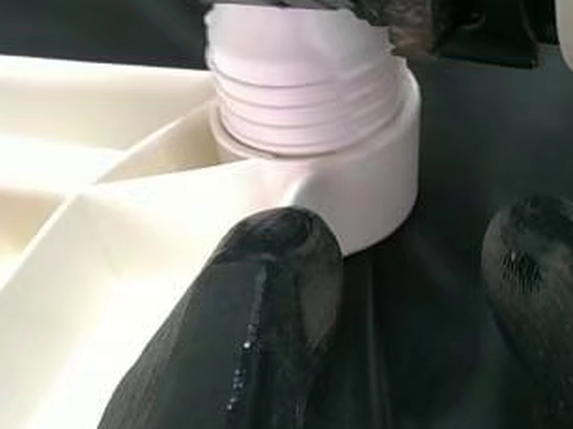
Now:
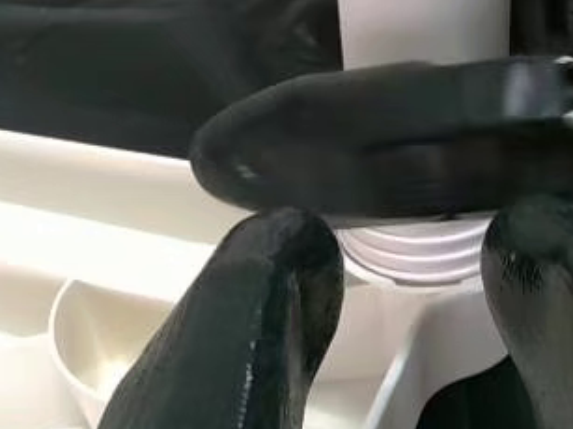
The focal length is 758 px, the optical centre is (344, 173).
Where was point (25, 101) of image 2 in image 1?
out of view
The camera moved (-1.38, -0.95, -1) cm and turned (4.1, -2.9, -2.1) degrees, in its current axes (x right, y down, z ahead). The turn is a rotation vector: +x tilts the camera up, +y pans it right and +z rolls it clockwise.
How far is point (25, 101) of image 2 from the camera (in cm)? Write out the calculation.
In image 1: out of view, so can't triangulate
Depth by eye ≈ 31.5 cm
